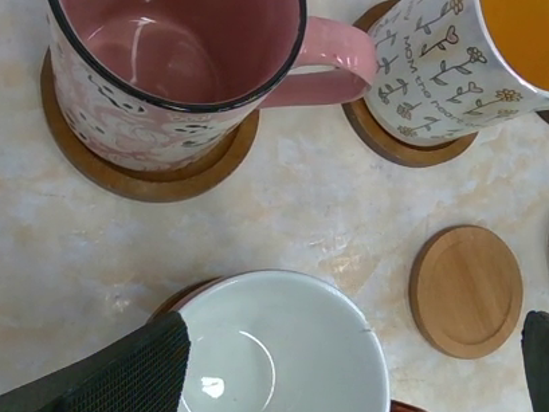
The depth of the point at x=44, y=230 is 30 cm.
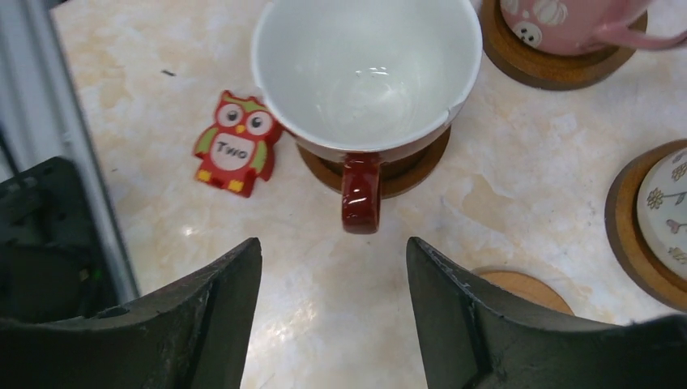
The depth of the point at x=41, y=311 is 20 cm.
